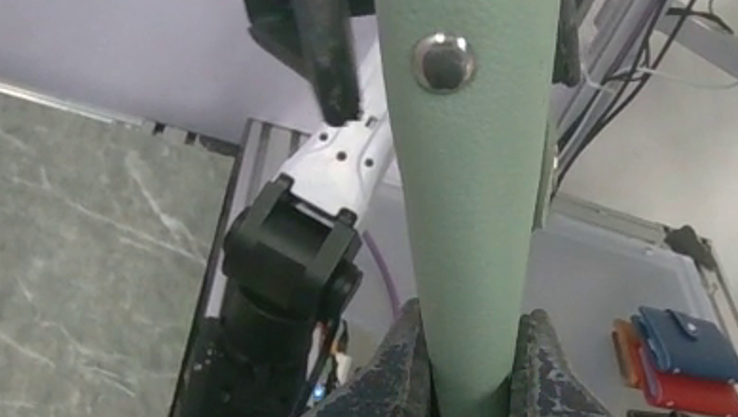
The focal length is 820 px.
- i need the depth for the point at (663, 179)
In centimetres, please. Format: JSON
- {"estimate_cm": 108.3}
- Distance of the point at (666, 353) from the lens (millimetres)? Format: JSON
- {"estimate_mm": 731}
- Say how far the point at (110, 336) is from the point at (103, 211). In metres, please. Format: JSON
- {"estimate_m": 0.130}
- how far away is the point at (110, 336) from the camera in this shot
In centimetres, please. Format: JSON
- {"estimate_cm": 61.2}
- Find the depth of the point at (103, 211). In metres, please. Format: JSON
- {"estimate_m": 0.703}
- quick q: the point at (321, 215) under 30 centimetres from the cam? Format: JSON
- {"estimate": false}
